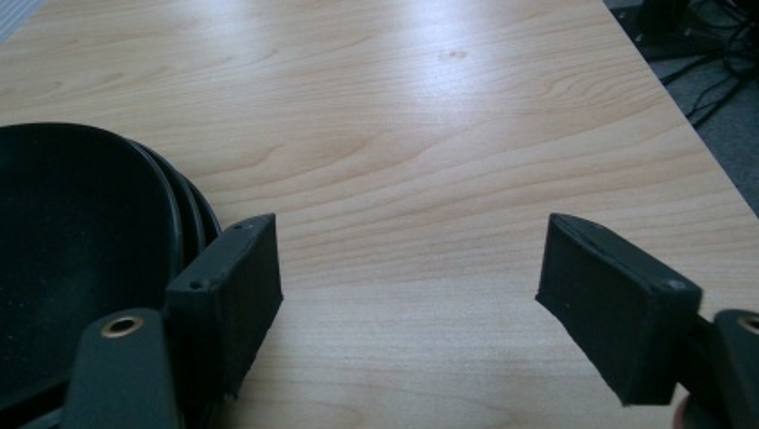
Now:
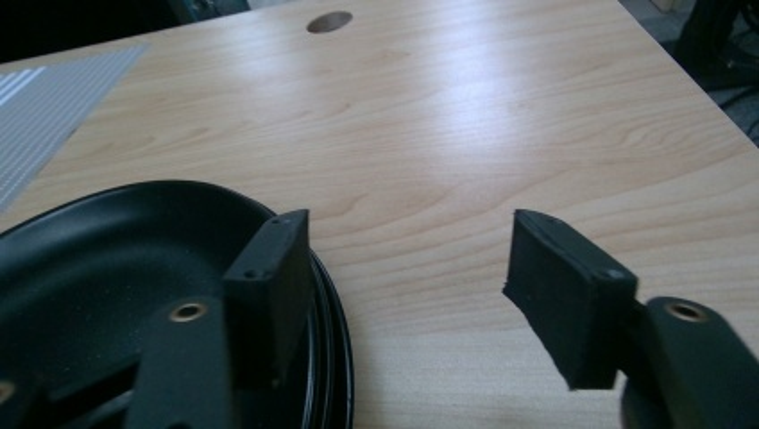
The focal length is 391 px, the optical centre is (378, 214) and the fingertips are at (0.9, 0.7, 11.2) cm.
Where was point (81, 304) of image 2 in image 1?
out of view
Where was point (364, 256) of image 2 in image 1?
[272, 208]
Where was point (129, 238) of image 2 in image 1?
[2, 188]
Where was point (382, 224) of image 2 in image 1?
[294, 175]
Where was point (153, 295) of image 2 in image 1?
[25, 248]
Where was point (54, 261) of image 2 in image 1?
out of view
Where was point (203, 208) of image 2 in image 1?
[89, 155]
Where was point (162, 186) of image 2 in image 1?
[39, 130]
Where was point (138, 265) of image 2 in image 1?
[12, 217]
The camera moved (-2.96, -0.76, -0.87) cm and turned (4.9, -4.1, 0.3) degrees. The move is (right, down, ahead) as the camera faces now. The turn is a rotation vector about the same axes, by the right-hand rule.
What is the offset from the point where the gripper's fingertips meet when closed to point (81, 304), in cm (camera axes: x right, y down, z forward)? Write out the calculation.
Match in image 1: out of view, so can't triangulate
Estimated depth ≈ 18.8 cm
Right of the camera ≈ -14.5 cm
Down from the camera ≈ 4.4 cm
Offset = (right, down, depth) − fingertips = (-14.5, 4.4, 18.8) − (0.9, 0.7, 11.2) = (-15.4, 3.7, 7.6) cm
Between the fingers? no
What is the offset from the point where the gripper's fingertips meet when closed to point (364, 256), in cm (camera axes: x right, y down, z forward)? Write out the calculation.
Match in image 1: (272, 208)
Lens distortion: small
With the camera's turn undone = (272, 208) rotated by (-4.9, 4.1, -0.3) degrees = (301, 242)
Parallax in x = 301 − 364 = -63 px
Pixels from centre = 301 − 378 = -77 px
Depth = (focal length × move right − pixels from centre × move ahead) / parallax = (391 × (-2.96) − (-77) × (-0.87)) / (-63) = (-1157.36 − 66.99) / (-63) = -1224.35 / (-63) = 19.4 cm
Right of the camera = (x − centre x) × depth / focal length = (364 − 378) × 19.4 / 391 = -0.7 cm
Down from the camera = (y − centre y) × depth / focal length = (256 − 214) × 19.4 / 391 = 2.1 cm
Offset = (right, down, depth) − fingertips = (-0.7, 2.1, 19.4) − (0.9, 0.7, 11.2) = (-1.6, 1.4, 8.2) cm
Between the fingers? no
